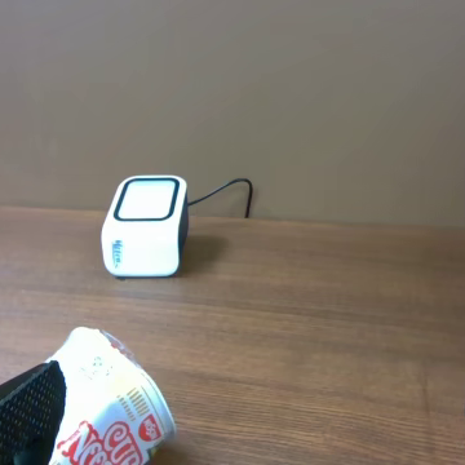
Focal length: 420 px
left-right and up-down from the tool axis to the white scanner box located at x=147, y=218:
left by 14.1 centimeters, down by 11.9 centimeters
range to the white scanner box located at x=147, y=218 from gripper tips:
42.1 centimeters
